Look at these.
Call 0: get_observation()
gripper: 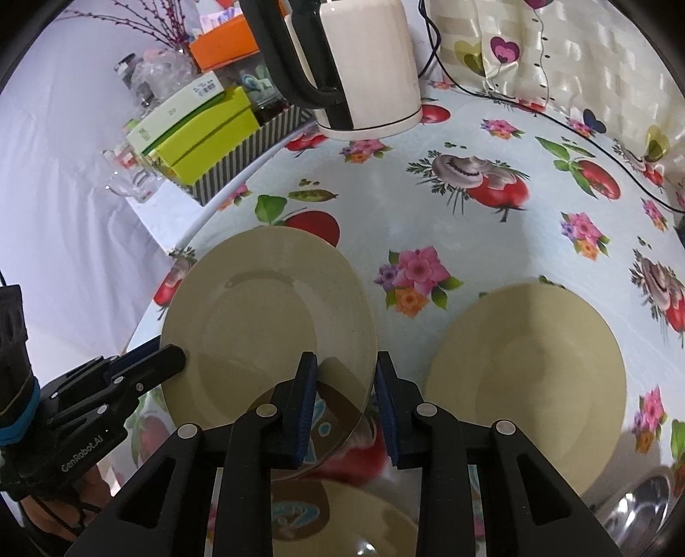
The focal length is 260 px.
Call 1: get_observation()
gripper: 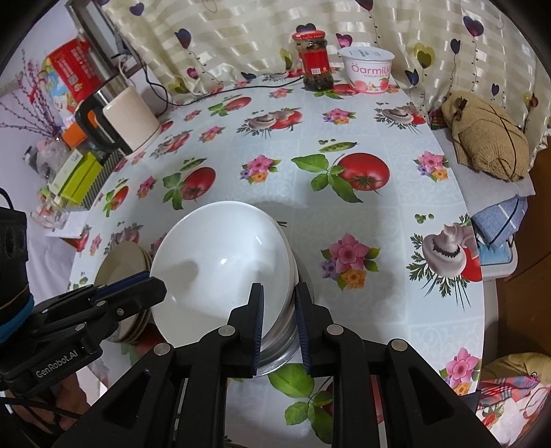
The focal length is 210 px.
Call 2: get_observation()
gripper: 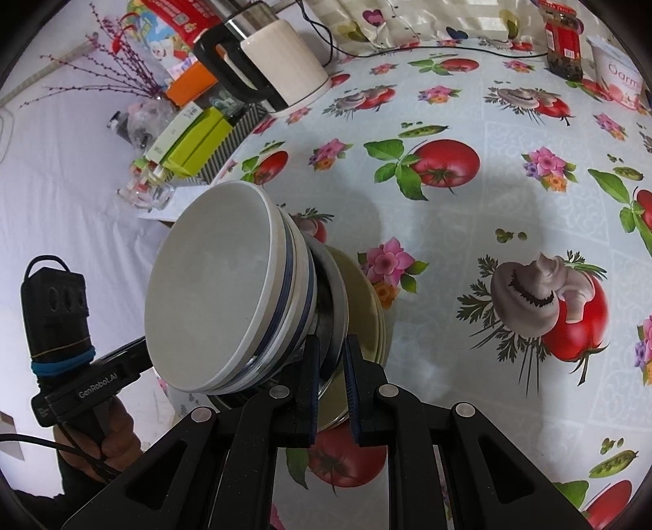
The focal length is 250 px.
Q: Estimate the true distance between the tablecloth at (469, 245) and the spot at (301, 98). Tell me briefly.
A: 39.1 centimetres
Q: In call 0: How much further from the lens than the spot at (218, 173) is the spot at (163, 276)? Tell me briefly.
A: Close to 63.1 centimetres.
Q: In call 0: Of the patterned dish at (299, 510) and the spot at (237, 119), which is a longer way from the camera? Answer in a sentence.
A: The spot at (237, 119) is farther.
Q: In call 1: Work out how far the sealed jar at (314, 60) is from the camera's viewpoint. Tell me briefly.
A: Maybe 30.1 centimetres.
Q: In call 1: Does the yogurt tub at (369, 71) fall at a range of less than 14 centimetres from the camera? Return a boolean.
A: False
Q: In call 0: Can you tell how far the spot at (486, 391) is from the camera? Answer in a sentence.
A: Its depth is about 12.8 centimetres.
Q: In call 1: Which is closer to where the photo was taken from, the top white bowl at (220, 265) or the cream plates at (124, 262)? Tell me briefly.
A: Looks like the top white bowl.
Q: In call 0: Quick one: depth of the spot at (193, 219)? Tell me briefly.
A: Looks like 30.7 centimetres.
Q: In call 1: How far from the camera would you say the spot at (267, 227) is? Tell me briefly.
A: Looks like 14.3 centimetres.
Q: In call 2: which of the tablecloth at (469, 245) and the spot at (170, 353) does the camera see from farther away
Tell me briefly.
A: The tablecloth at (469, 245).
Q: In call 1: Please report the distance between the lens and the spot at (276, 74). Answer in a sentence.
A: That's 46.0 centimetres.
